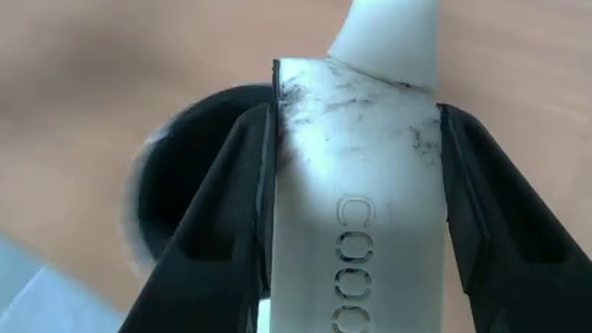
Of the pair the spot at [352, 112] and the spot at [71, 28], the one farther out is the spot at [71, 28].
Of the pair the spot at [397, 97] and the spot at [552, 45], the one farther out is the spot at [552, 45].
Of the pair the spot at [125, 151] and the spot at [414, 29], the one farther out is the spot at [125, 151].
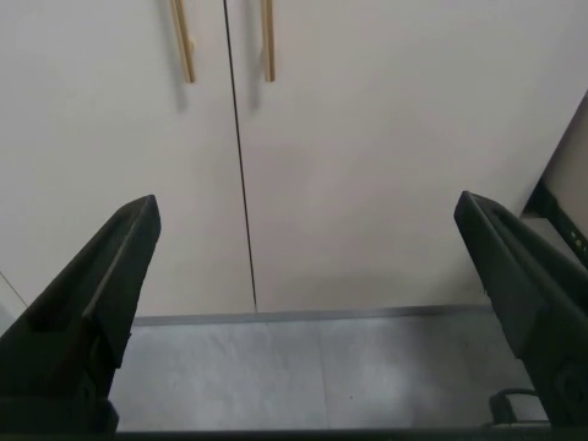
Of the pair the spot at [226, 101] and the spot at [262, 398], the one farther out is the spot at [262, 398].
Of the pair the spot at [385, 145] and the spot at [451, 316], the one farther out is the spot at [451, 316].
